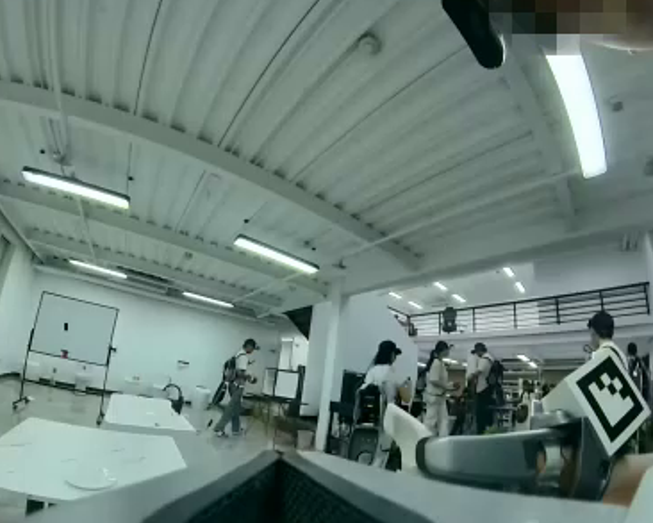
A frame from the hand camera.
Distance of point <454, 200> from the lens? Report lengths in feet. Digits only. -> 8.8
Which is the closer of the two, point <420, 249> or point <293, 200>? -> point <293, 200>
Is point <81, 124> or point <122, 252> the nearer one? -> point <81, 124>
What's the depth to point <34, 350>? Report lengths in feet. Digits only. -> 7.6
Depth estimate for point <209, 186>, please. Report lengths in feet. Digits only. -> 8.8
